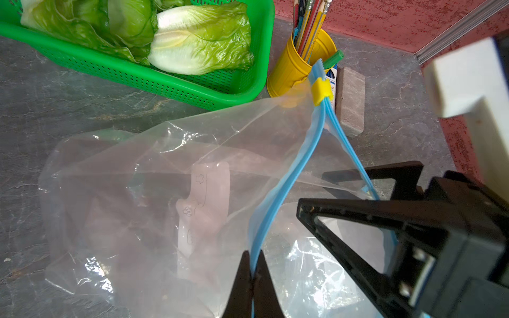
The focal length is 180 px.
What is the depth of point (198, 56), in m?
0.29
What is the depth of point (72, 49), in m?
0.20
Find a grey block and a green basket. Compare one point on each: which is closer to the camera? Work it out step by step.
Grey block: pixel (350, 85), depth ~ 43.4 cm
Green basket: pixel (220, 95), depth ~ 24.8 cm
Depths: 24.8 < 43.4
Closer to the camera: green basket
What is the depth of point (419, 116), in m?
0.54
